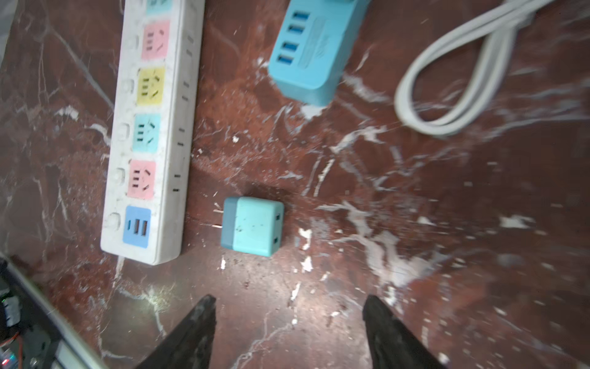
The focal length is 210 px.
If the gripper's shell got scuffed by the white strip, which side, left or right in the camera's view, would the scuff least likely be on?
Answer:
right
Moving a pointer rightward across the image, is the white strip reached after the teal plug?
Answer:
no
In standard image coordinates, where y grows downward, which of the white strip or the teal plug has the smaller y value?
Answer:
the white strip
